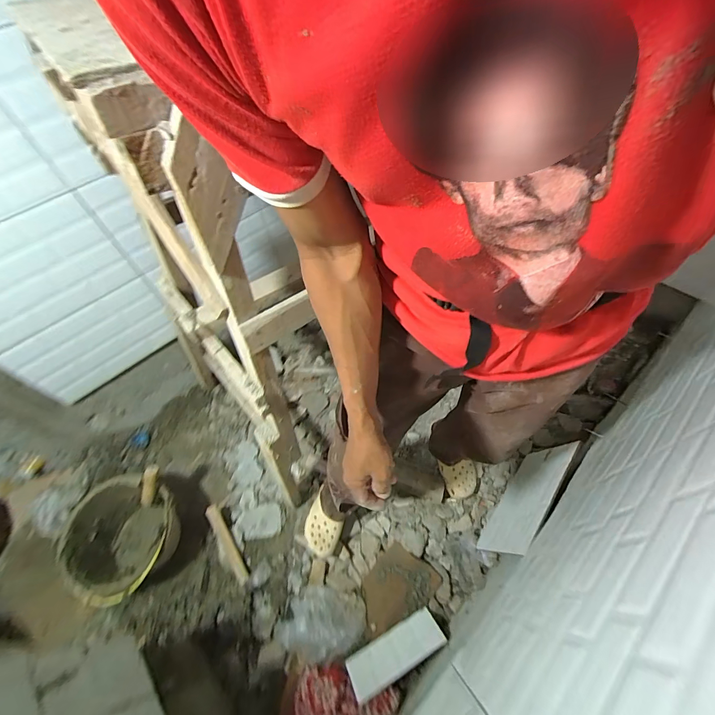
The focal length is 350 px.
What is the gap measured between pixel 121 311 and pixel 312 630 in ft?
3.42

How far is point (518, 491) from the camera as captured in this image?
107.7 centimetres

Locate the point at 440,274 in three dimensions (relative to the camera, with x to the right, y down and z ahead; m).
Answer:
(0.078, -0.077, 0.323)

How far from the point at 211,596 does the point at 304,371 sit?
81.1 centimetres

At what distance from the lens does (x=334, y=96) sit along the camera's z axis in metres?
0.17

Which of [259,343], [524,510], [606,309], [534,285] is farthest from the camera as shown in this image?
[524,510]

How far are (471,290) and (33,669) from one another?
0.86 m

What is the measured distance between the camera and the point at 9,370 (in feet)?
3.41

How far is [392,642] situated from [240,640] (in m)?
0.44

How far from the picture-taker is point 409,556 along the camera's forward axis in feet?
3.41

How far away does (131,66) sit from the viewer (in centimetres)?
31.7

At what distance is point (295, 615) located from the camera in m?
0.97

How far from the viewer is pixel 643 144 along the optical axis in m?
0.14

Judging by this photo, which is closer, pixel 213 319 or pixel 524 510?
pixel 213 319

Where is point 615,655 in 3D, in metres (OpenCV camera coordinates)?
(0.212, 0.244, 0.284)

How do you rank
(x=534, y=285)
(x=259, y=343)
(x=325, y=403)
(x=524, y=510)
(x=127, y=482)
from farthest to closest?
(x=325, y=403)
(x=127, y=482)
(x=524, y=510)
(x=259, y=343)
(x=534, y=285)

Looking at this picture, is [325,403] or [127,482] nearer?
[127,482]

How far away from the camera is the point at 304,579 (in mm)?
1071

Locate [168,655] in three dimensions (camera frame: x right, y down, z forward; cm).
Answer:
(-43.3, 68.0, 78.9)

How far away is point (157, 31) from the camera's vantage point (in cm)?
17.7

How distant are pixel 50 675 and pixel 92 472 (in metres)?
0.95

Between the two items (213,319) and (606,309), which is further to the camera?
(213,319)

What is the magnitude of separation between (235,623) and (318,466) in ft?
1.66
